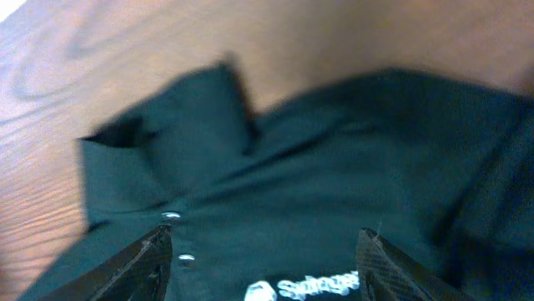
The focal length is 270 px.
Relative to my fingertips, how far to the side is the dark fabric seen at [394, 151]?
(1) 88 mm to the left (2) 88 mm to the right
(2)
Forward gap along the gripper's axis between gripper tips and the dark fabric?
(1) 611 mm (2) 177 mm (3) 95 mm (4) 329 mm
(3)
